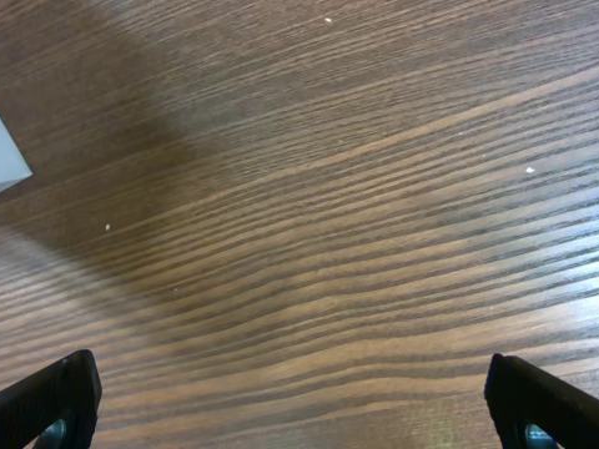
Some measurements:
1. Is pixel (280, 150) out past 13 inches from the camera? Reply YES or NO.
NO.
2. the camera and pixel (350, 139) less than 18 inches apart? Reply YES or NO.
YES.
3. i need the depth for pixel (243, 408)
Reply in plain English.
The depth of pixel (243, 408) is 9.9 inches.
